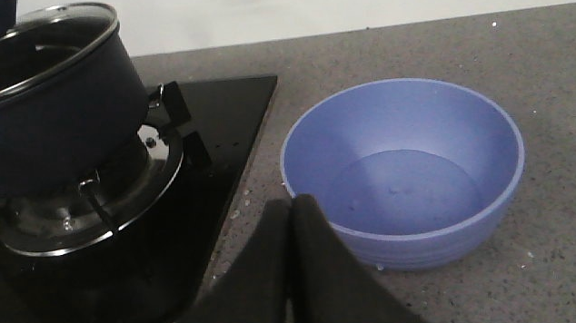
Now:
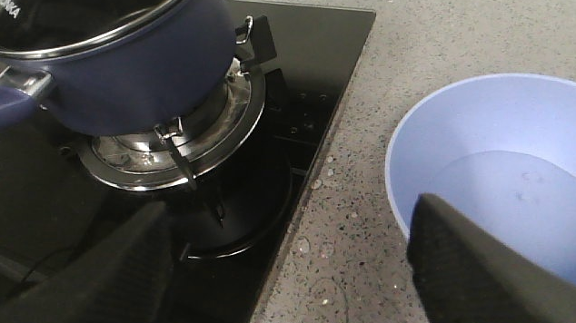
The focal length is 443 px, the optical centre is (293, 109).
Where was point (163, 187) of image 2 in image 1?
[86, 246]
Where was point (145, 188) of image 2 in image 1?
[67, 250]
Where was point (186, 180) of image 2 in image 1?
[109, 233]
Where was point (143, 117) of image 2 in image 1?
[59, 168]
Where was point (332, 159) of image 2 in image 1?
[249, 191]
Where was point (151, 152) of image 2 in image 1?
[72, 218]
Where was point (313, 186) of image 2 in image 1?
[233, 216]
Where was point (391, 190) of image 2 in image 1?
[285, 176]
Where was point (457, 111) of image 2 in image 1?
[339, 120]
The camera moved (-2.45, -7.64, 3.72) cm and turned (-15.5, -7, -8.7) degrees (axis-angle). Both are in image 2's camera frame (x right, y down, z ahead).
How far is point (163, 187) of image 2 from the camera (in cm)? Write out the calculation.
In image 1: (86, 246)
Lens distortion: small
Corrected for the turn = (86, 246) rotated by (15.5, 7, 8.7) degrees = (147, 93)
Shift in y = 93 - 187 = -94 px
Pixels from centre = 93 - 109 = -16 px
Depth = (focal length · move down - pixels from centre · move ahead) / shift = (443 · (-7.64) - (-16) · 3.72) / (-94) = (-3384.52 - (-59.52)) / (-94) = -3325 / (-94) = 35.4 cm
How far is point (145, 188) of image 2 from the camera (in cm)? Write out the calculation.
In image 1: (67, 250)
Lens distortion: small
Corrected for the turn = (67, 250) rotated by (15.5, 7, 8.7) degrees = (130, 94)
Shift in y = 94 - 188 = -94 px
Pixels from centre = 94 - 109 = -15 px
Depth = (focal length · move down - pixels from centre · move ahead) / shift = (443 · (-7.64) - (-15) · 3.72) / (-94) = (-3384.52 - (-55.8)) / (-94) = -3328.72 / (-94) = 35.4 cm
